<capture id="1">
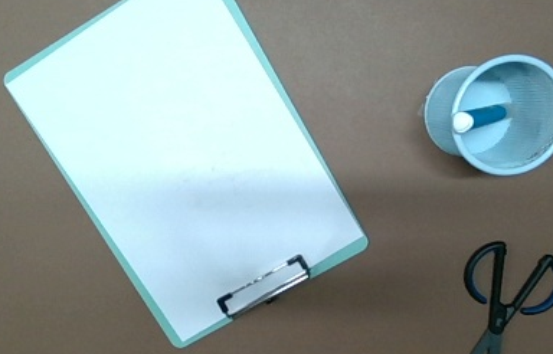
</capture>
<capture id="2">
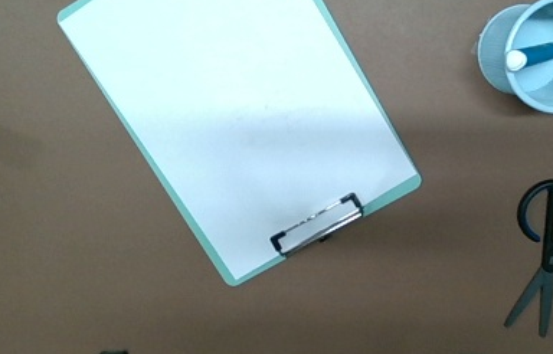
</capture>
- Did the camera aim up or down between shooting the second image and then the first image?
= up
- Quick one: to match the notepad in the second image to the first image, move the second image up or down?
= down
